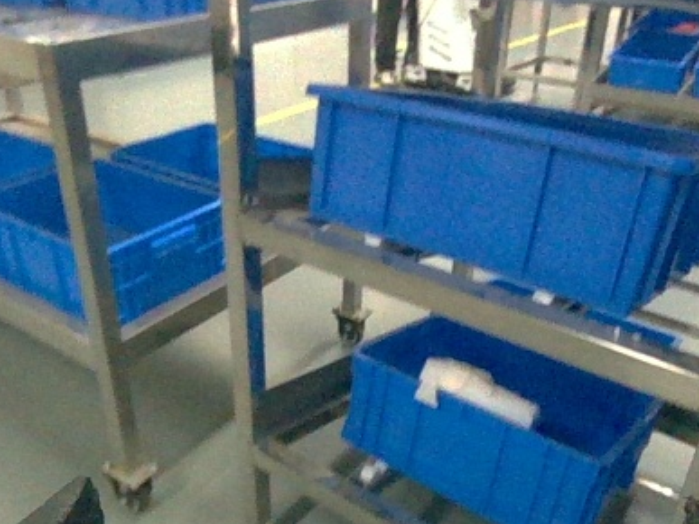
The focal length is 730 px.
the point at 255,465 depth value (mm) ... 1195
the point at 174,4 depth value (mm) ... 1272
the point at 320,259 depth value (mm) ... 930
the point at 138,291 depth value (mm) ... 1288
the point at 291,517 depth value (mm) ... 1389
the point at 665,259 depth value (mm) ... 800
